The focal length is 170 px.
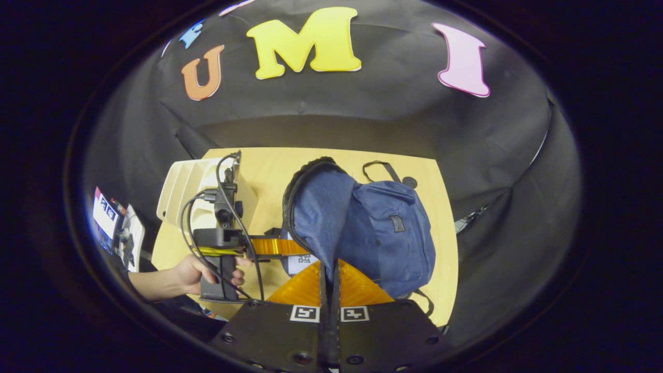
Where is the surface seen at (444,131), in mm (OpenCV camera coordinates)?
(365, -222, 422)

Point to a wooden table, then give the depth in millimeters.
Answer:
(259, 166), 618 millimeters

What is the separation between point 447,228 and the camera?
408 mm

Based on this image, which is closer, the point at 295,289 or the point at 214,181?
the point at 295,289

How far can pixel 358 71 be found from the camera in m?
0.335

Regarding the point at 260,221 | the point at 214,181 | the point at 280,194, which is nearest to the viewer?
the point at 214,181

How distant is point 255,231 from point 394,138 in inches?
22.50

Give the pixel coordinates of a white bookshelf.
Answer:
(188, 186)

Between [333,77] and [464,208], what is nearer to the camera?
[333,77]

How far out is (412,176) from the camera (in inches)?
21.23

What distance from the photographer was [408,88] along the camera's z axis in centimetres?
33.7

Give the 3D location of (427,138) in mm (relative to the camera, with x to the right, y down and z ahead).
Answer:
(323, -205, 480)

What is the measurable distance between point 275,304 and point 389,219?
0.364m

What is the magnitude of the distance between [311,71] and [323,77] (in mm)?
46

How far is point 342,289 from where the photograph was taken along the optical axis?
0.300 ft

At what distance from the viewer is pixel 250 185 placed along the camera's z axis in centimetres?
55.9

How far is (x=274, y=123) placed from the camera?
54.9cm

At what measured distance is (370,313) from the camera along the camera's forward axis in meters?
0.060

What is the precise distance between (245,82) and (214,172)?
365mm
